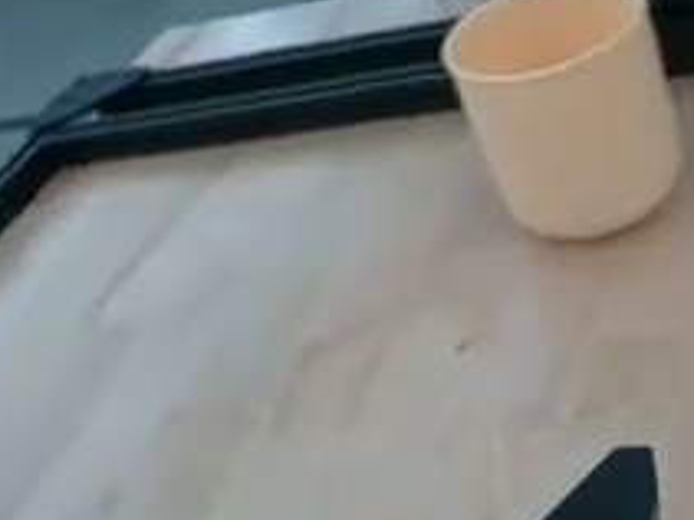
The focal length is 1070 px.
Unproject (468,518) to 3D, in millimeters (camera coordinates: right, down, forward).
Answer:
(42, 89, 367)

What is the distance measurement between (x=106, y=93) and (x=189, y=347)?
0.287 m

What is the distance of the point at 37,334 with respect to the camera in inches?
23.14

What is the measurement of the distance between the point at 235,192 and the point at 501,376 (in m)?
0.257

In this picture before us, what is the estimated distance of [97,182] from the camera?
2.320ft

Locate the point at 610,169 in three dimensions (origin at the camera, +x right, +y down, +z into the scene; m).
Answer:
(0.108, -0.038, 0.433)

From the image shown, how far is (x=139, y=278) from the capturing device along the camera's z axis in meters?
0.593

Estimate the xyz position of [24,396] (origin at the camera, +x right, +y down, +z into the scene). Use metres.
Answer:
(-0.145, 0.065, 0.548)

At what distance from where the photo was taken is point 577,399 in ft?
1.274

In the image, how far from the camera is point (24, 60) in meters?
3.781

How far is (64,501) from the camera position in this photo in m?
0.471

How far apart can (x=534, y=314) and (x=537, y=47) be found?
0.122 meters

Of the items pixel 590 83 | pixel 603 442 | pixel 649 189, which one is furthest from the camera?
pixel 649 189

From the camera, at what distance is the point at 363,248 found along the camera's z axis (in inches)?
20.89

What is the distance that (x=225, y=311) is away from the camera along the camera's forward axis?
1.755ft

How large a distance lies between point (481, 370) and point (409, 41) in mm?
286

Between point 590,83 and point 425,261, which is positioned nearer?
point 590,83

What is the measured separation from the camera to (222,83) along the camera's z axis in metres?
0.720

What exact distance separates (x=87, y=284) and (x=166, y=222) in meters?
0.055

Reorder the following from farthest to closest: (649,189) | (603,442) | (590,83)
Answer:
(649,189), (590,83), (603,442)

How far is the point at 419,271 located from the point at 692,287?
135 millimetres

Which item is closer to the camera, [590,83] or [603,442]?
[603,442]
